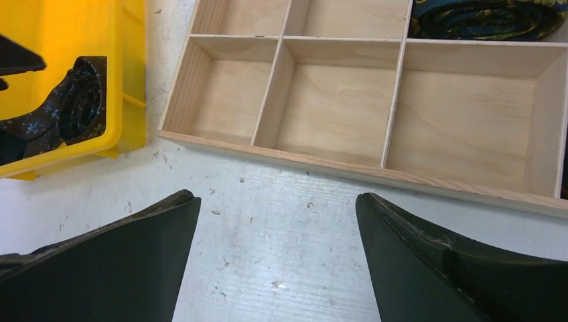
the fabric at pixel <523, 20> depth value (cm): 21.9
end effector lateral offset to the wooden tray at pixel <310, 92> (cm; positive means right): +3.3
the fabric at pixel <523, 20> left/right of gripper: right
the wooden tray at pixel <310, 92> depth along approach from fingertips (cm): 16.6
